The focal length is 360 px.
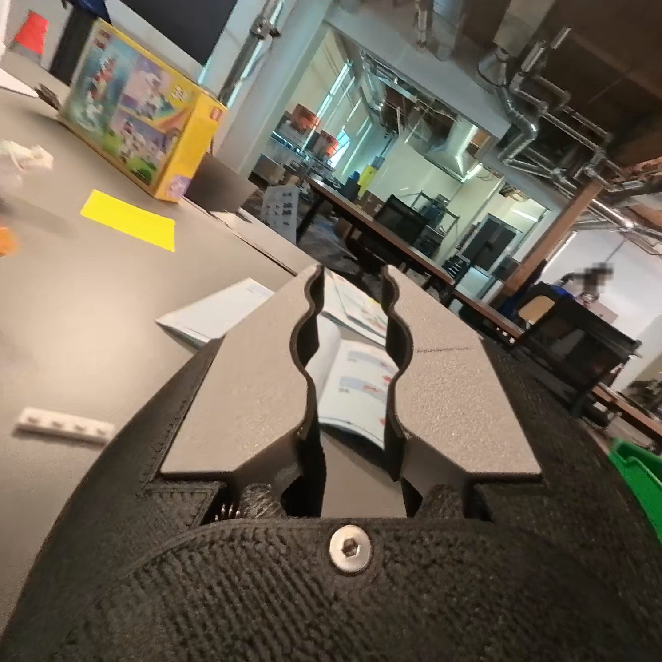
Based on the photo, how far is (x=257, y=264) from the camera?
466mm

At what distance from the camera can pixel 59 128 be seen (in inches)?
18.22

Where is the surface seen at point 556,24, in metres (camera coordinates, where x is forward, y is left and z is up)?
(3.012, -2.146, 2.918)

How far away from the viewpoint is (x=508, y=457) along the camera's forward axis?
66 mm

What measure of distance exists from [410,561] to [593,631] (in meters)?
0.02

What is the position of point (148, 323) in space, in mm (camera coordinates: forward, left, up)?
(248, 121, 7)

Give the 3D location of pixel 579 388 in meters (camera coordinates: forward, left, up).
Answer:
(1.892, -1.358, -0.306)

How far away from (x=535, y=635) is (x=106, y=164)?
565mm

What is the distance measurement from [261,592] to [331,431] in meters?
0.22

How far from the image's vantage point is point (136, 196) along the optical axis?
0.42 metres

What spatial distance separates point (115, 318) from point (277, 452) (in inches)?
8.15

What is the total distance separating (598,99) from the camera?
3750 mm

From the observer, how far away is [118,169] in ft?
1.50

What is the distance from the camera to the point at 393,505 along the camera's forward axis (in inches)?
9.35

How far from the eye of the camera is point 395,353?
0.11 m

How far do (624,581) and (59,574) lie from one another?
0.263 ft

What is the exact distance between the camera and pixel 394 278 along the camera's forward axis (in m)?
0.12
